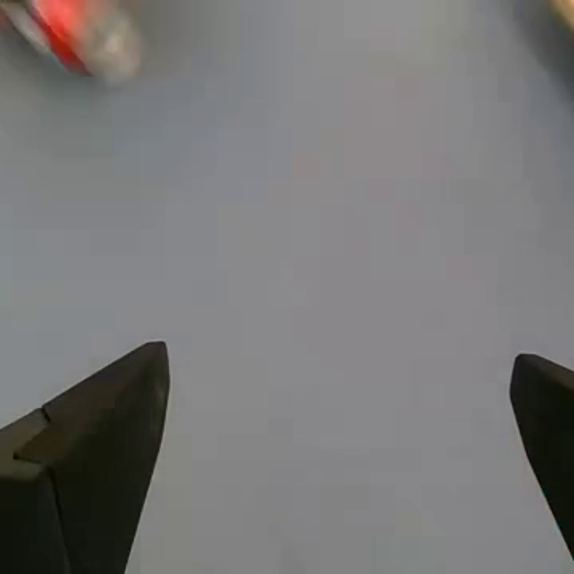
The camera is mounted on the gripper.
Is the silver-and-red can at [82, 32] leftward or rightward of the gripper? Left
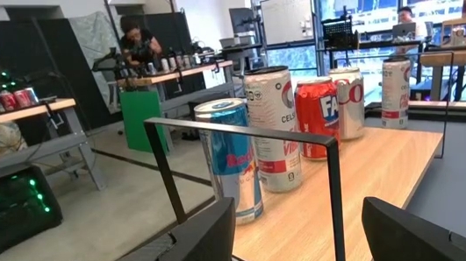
Is the red can at [315, 92] leftward or rightward of the gripper? Right
